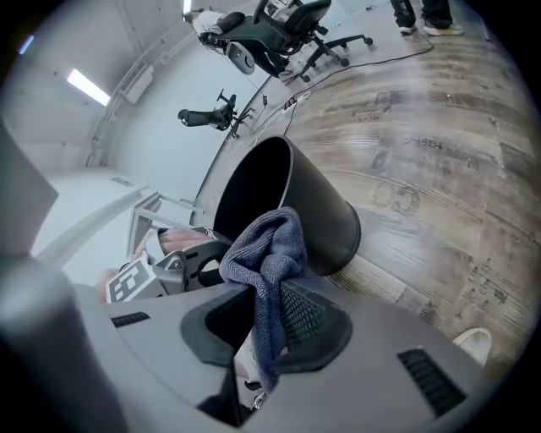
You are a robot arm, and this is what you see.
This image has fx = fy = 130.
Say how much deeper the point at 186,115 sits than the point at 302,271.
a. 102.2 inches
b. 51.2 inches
b
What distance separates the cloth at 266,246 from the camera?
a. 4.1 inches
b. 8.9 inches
a
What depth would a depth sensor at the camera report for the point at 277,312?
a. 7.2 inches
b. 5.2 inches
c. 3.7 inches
c
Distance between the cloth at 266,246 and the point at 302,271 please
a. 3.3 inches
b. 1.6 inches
b
